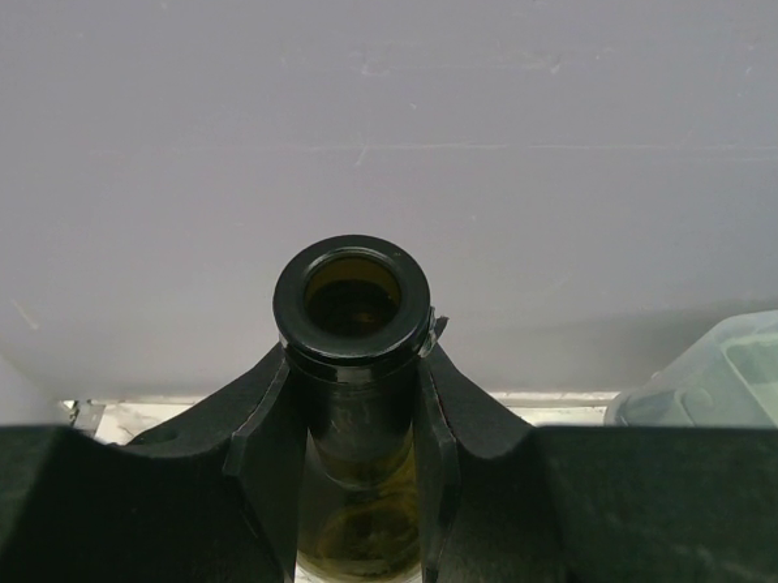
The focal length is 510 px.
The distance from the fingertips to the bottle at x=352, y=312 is 2.6 cm.
